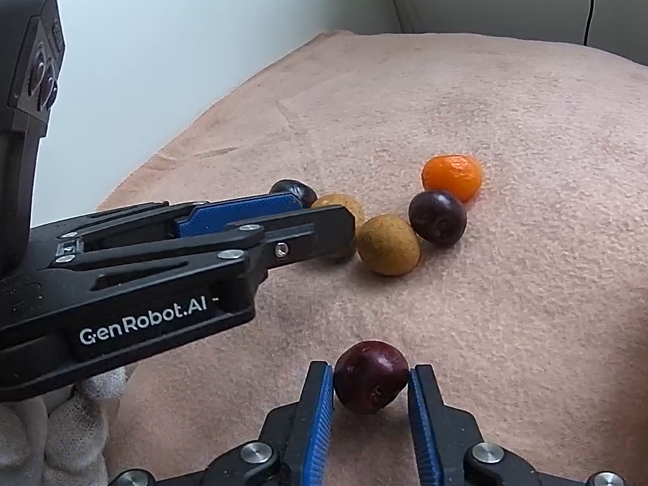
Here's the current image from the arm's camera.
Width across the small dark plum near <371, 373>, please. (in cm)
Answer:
2.4 centimetres
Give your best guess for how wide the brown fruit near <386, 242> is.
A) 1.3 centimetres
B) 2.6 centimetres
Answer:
B
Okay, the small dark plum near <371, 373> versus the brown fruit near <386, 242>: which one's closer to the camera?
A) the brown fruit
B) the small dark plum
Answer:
B
